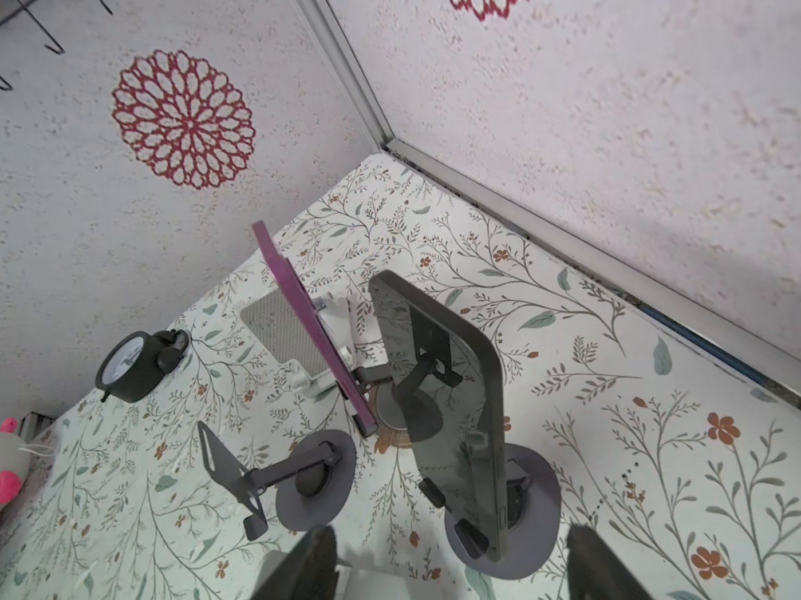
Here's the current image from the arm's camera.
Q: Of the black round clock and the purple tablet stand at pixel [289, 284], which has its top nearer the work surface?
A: the black round clock
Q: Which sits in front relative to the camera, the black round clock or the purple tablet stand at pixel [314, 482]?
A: the purple tablet stand
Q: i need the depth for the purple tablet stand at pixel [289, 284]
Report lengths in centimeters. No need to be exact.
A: 20 cm
